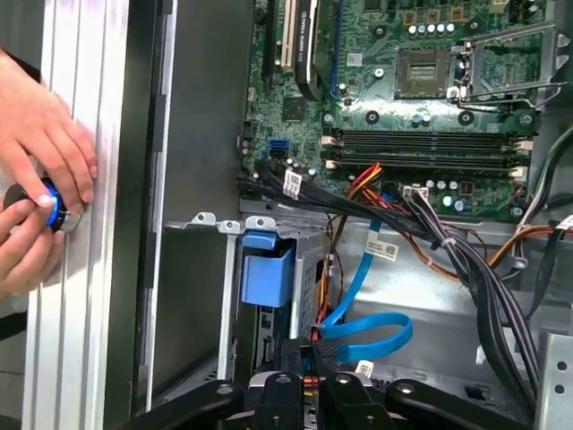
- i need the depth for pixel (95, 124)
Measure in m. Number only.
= 0.421
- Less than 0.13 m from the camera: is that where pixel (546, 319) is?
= Nope.
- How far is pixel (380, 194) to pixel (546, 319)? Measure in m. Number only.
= 0.135
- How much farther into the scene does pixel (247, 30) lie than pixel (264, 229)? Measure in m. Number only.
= 0.142
